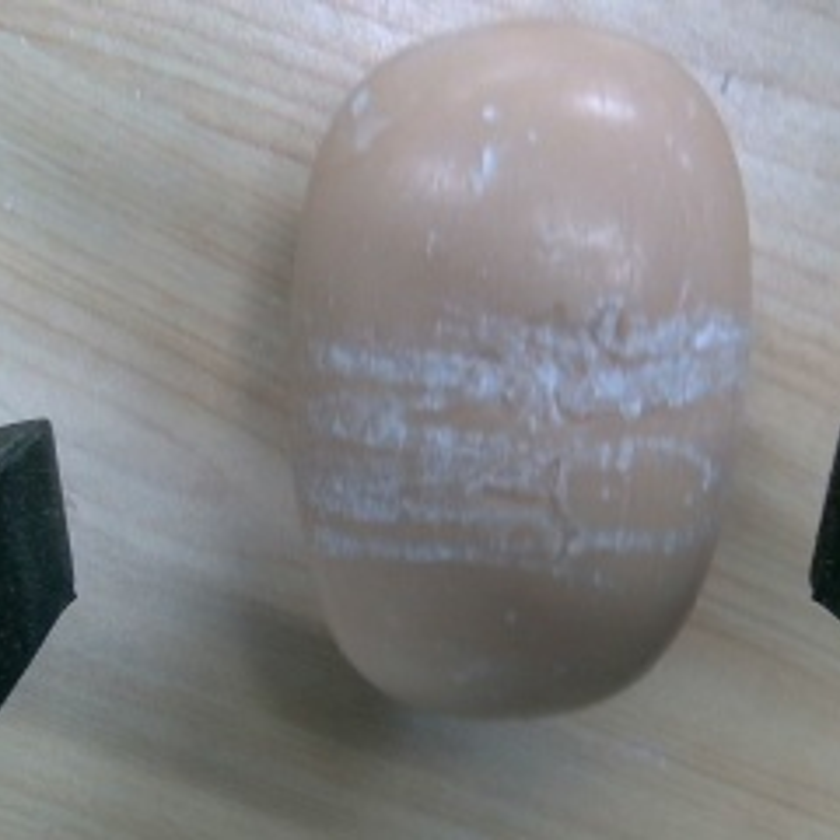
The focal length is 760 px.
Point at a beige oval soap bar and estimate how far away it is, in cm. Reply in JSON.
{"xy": [519, 302], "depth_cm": 8.4}
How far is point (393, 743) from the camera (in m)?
0.13
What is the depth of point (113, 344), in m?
0.11
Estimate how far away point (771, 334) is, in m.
0.11
